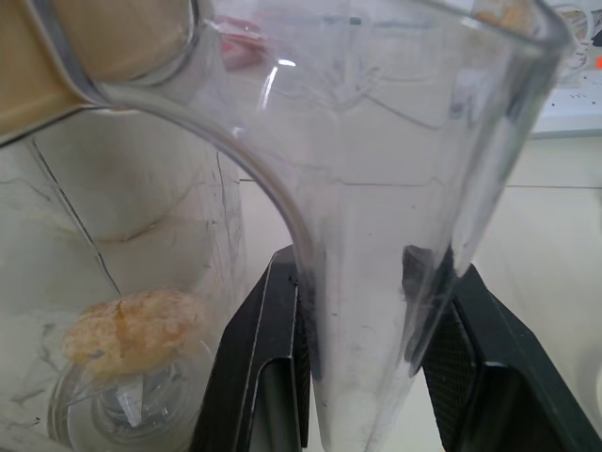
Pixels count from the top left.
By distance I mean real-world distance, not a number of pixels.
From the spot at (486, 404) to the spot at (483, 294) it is 19 mm.
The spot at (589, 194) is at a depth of 288 mm.
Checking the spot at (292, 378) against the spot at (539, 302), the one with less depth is the spot at (292, 378).
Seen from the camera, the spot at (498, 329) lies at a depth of 63 mm.
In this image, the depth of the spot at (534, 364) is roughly 60 mm.
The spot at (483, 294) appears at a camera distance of 70 mm.
